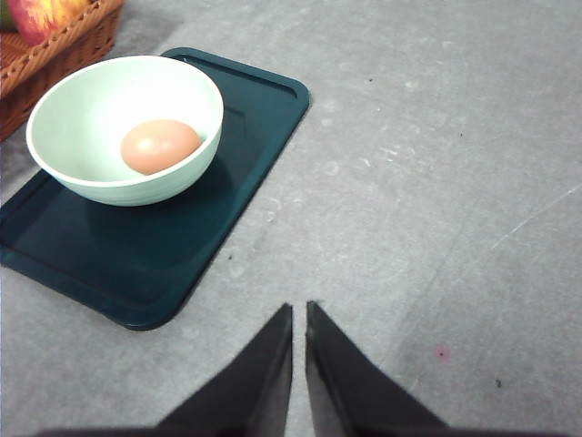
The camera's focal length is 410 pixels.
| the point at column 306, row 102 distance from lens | 0.389 meters. |
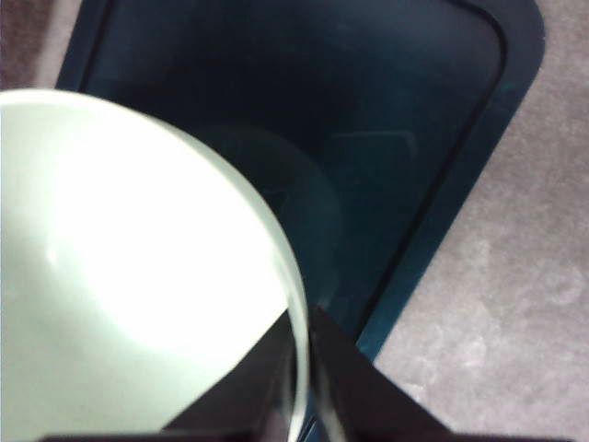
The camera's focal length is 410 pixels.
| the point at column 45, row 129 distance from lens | 0.120 meters. |
